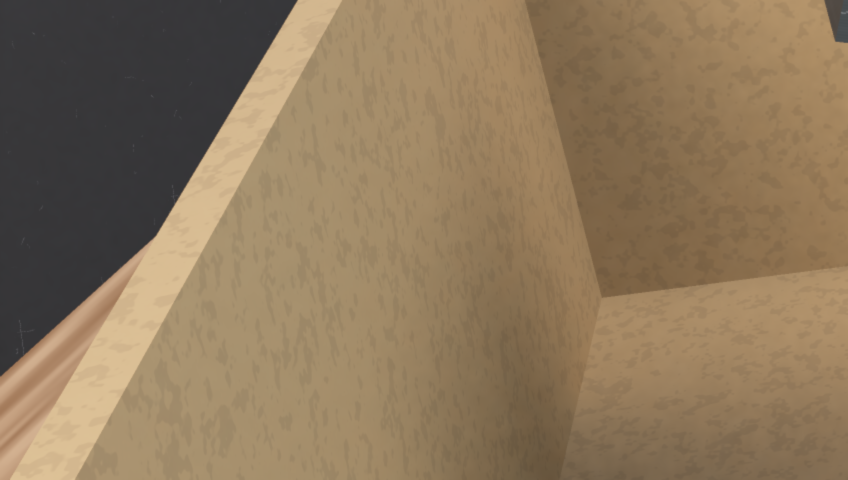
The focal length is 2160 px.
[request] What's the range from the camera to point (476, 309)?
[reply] 36.8 centimeters
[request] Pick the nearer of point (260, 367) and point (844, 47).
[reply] point (260, 367)
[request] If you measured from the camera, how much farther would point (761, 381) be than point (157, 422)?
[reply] 18.0 centimeters
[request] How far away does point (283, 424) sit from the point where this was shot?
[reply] 27.5 centimeters
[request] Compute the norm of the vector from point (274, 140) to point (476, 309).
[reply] 9.1 centimeters
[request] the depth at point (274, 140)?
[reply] 28.5 centimeters
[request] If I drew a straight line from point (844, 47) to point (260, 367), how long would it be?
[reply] 19.3 centimeters
